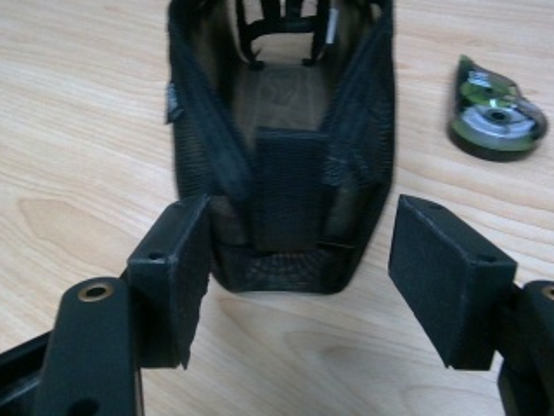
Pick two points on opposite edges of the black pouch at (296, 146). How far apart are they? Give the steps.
True size: about 7.4 cm
Endpoints: (175, 146), (393, 146)
Size in pixels = 393 - 175 = 218 px
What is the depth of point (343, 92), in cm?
13.0
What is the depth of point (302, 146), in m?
0.094
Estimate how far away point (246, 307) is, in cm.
15.4
